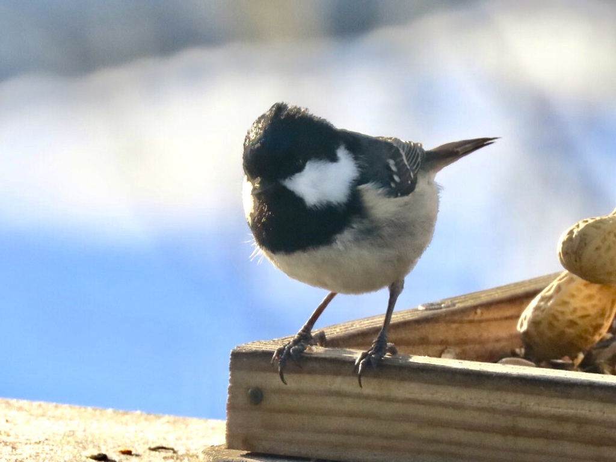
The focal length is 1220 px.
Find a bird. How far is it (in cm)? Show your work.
Pixel: (341, 210)
Opposite edges: (307, 109), (381, 361)
Size in pixels = sqrt((381 - 307)**2 + (361 - 109)**2) = 263 px
Real size ~ 7.8 cm
Distance = focal length * real size / size in pixels = 1220 * 7.8 / 263 = 36.2 cm
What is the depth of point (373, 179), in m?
0.378
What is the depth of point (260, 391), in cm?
34.7
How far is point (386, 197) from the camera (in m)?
0.378
